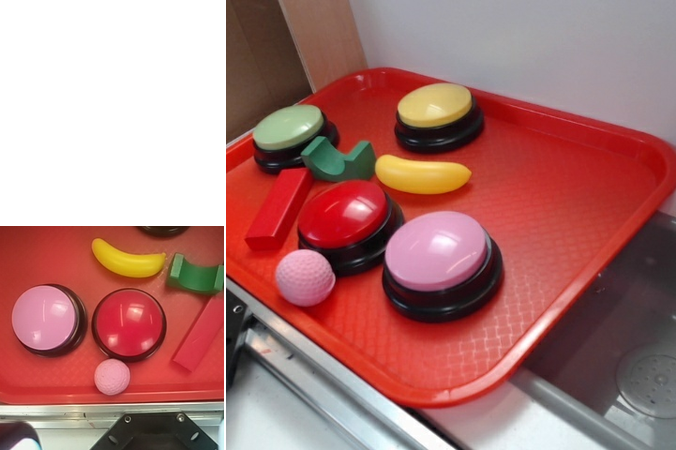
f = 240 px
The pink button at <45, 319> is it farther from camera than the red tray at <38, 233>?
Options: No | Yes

No

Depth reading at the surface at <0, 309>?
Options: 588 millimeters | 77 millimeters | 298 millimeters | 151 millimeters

298 millimeters

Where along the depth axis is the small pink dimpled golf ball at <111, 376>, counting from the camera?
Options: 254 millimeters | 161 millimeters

254 millimeters

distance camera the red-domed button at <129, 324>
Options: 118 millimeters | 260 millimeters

260 millimeters

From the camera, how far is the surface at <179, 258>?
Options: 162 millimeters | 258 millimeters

258 millimeters

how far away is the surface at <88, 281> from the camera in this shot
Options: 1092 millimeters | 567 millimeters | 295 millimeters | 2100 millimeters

295 millimeters

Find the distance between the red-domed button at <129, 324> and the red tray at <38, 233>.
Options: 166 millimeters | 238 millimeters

166 millimeters

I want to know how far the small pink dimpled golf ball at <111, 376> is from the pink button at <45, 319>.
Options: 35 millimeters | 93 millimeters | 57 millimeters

93 millimeters

